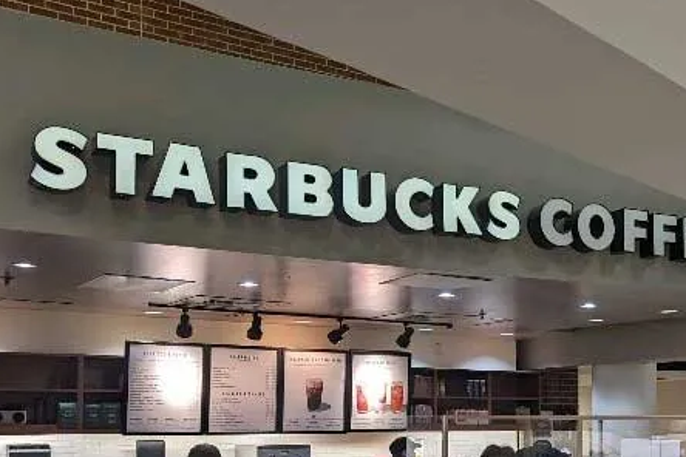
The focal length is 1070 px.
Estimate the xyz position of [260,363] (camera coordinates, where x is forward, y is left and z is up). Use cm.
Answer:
(1020, 77, -128)

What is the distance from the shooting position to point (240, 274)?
21.2 feet

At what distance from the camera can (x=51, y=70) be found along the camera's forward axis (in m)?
5.33

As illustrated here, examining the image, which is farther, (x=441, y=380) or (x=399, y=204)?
(x=441, y=380)

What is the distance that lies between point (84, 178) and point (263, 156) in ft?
3.30

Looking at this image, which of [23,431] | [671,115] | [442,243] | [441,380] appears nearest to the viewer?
[671,115]

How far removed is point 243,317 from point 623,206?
4419 millimetres

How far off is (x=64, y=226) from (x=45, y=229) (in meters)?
0.08

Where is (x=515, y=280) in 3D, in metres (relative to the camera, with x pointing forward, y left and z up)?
(6.70, -1.09, -0.32)

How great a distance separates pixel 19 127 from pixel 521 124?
10.9 ft

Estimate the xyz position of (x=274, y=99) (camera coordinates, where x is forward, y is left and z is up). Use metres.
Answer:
(5.86, 0.35, 0.68)

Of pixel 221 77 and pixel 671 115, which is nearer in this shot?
pixel 671 115

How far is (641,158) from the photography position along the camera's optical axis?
267 cm

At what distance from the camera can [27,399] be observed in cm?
947

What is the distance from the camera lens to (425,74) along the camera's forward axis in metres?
2.17

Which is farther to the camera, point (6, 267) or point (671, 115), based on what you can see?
point (6, 267)

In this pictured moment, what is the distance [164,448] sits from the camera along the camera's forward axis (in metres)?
9.82

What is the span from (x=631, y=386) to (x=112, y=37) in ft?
24.1

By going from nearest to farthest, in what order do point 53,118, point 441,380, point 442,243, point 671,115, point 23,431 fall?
point 671,115, point 53,118, point 442,243, point 23,431, point 441,380

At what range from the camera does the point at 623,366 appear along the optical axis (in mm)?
11065

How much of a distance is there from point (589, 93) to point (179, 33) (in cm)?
494

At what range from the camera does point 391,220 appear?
19.7 ft

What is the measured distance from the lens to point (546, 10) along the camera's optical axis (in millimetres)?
1761
